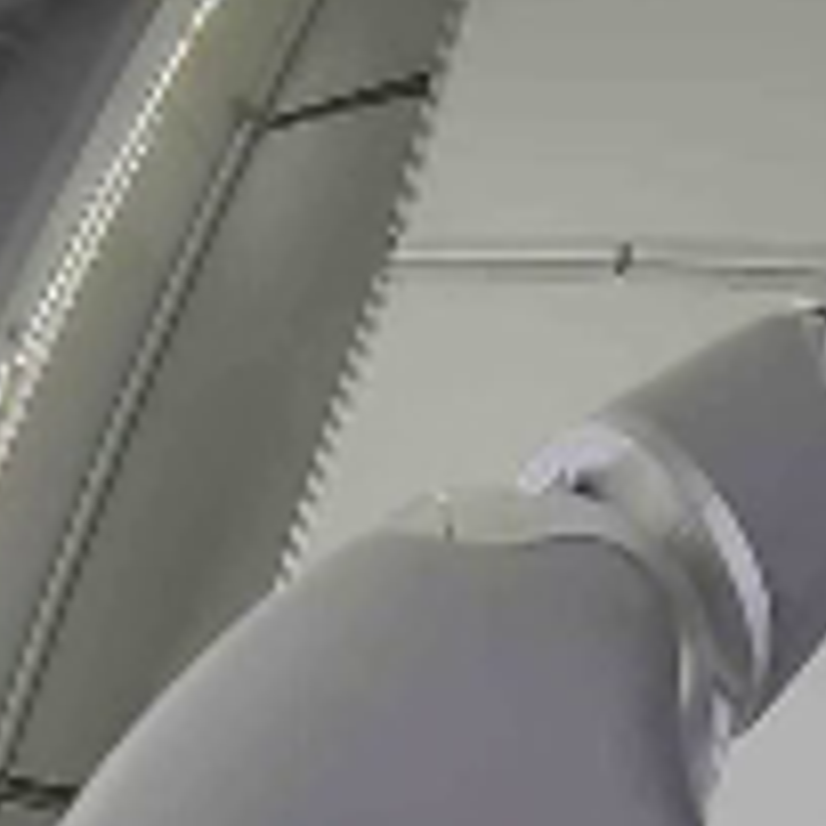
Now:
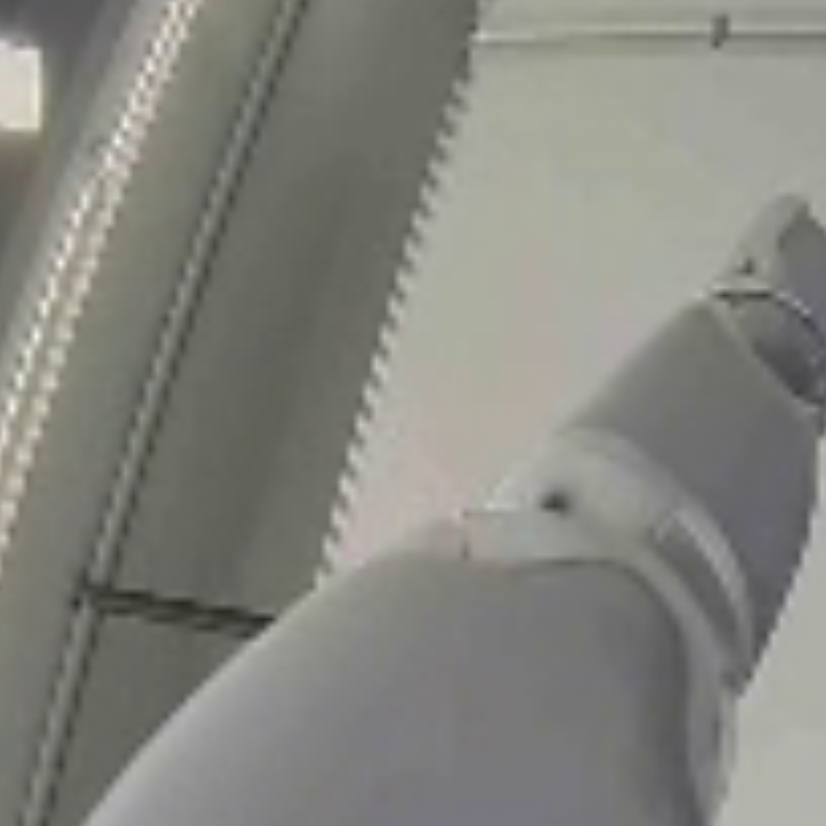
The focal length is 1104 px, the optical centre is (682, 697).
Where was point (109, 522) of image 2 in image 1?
[10, 709]
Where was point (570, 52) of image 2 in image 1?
[481, 274]
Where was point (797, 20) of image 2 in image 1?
[694, 251]
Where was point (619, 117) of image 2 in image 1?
[522, 340]
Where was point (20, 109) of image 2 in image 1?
out of view
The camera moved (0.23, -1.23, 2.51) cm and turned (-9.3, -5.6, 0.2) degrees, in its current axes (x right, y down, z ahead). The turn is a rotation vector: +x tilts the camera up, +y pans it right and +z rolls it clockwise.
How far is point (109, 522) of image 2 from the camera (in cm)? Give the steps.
In image 1: (10, 709)
Lens distortion: too large to triangulate
Estimated depth ~ 158.7 cm
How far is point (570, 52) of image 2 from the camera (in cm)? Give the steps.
In image 1: (481, 274)
Lens distortion: too large to triangulate
Estimated depth ~ 124.4 cm
